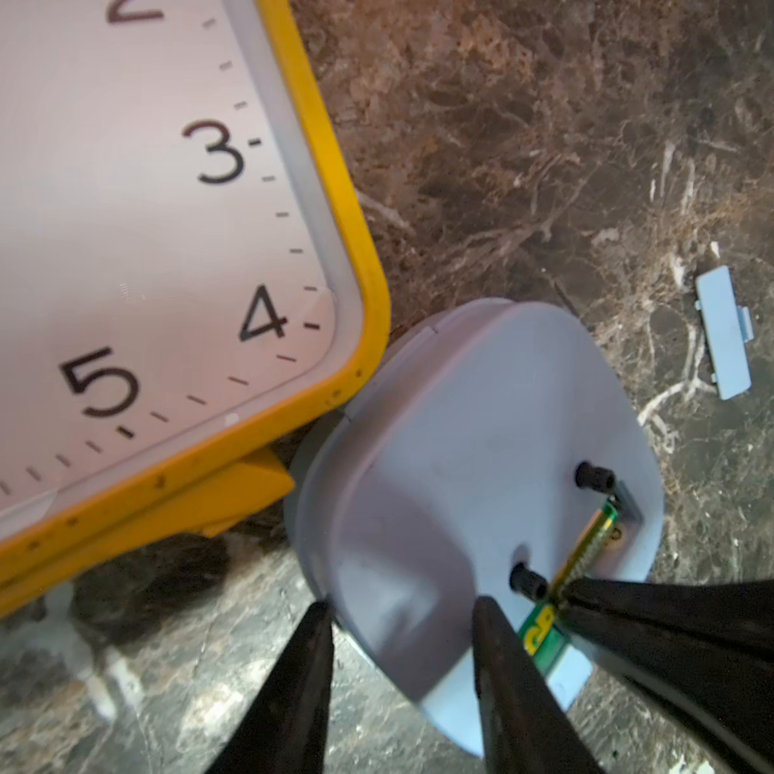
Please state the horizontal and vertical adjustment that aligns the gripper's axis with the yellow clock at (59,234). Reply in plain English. The in-plane displacement from the gripper axis to the yellow clock at (59,234) amounts to 5.6 cm left and 7.5 cm up.
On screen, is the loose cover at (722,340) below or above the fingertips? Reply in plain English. In the shot, the loose cover at (722,340) is above the fingertips.
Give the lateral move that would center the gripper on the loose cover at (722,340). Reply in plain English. The horizontal offset in the image from the tool tip to the loose cover at (722,340) is 15.0 cm right.
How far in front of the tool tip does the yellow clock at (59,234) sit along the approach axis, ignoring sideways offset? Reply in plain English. In the gripper's forward direction, the gap from the tips to the yellow clock at (59,234) measures 1.1 cm.
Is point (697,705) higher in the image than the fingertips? No.
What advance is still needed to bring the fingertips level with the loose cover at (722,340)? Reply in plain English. In the pointing direction, the distance still to close between the jaws and the loose cover at (722,340) is 12.4 cm.
